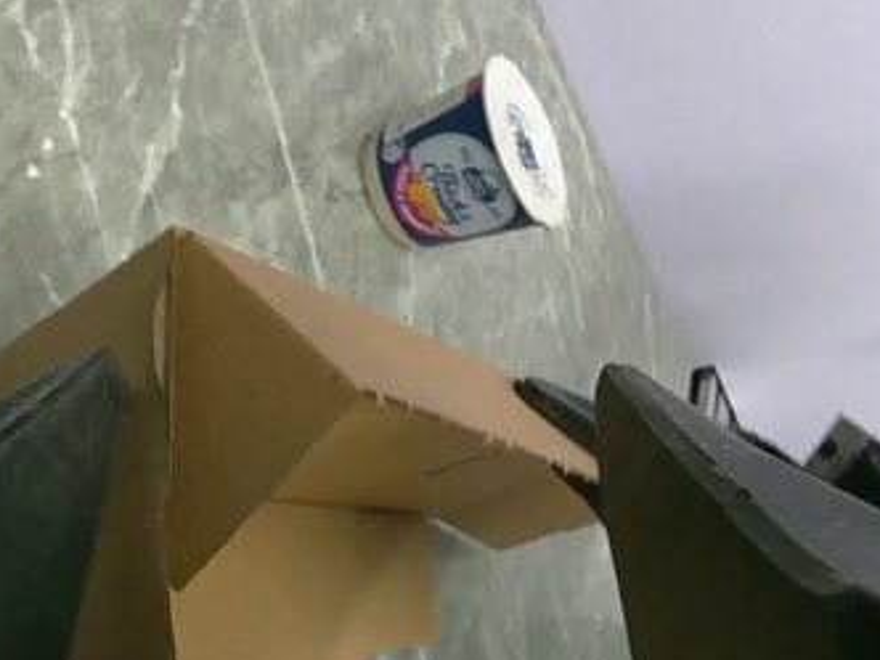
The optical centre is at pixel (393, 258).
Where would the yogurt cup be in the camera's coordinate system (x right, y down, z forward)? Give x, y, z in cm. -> (2.7, -3.3, 39.8)
